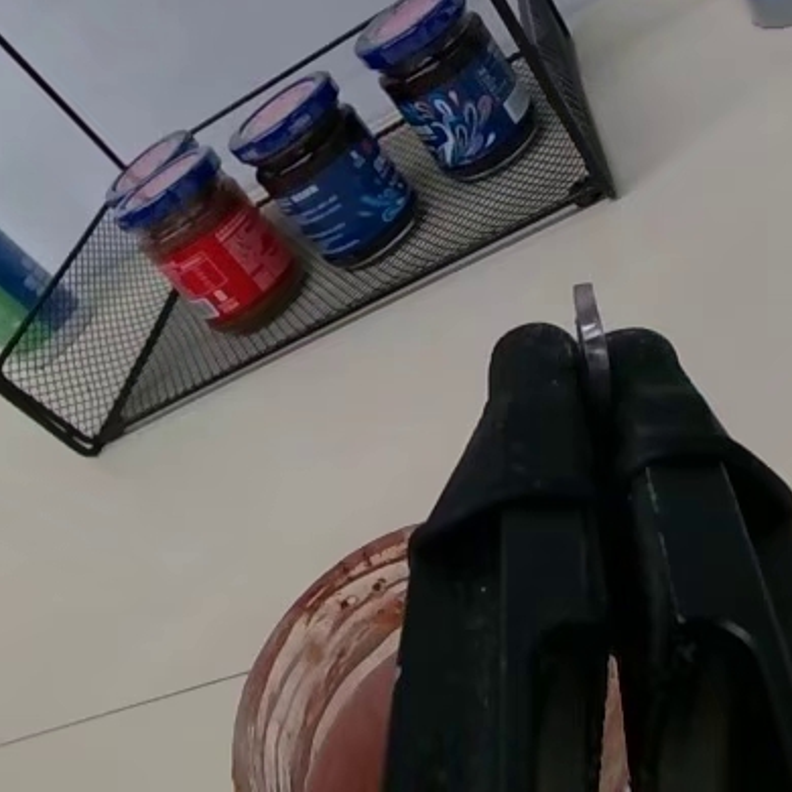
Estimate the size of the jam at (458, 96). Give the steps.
Actual size ~ 8.9 cm
Endpoints: (398, 2), (502, 165)
Size in pixels = sqrt((502 - 398)**2 + (165 - 2)**2) = 193 px
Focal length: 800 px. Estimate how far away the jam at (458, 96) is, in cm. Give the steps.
Depth = focal length * actual size / size in pixels = 800 * 8.9 / 193 = 36.9 cm
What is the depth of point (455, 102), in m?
0.36
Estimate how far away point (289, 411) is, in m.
0.33
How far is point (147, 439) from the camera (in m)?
0.38
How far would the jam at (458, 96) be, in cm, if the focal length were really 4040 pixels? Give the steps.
Depth = focal length * actual size / size in pixels = 4040 * 8.9 / 193 = 186.3 cm
